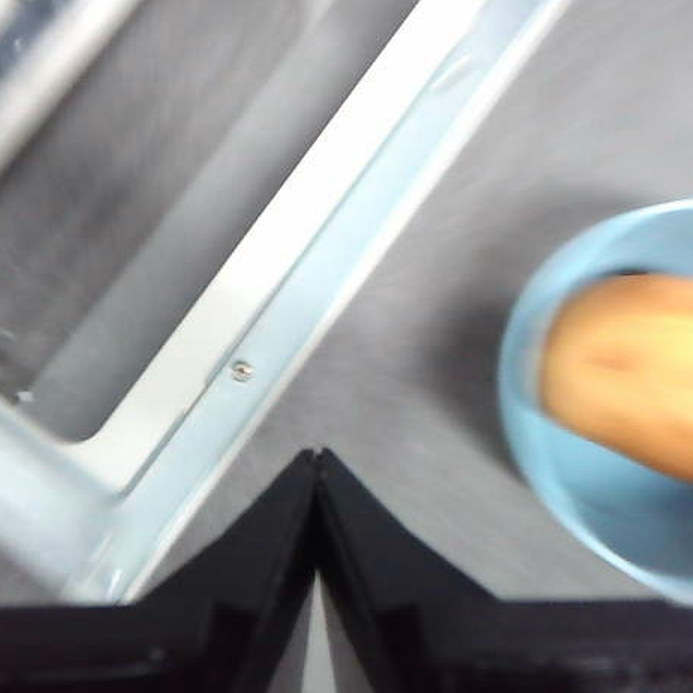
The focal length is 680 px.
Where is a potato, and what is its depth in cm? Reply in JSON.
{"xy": [660, 364], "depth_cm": 21.0}
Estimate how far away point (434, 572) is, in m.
0.09
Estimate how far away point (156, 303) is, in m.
0.28
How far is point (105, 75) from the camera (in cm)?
29.5
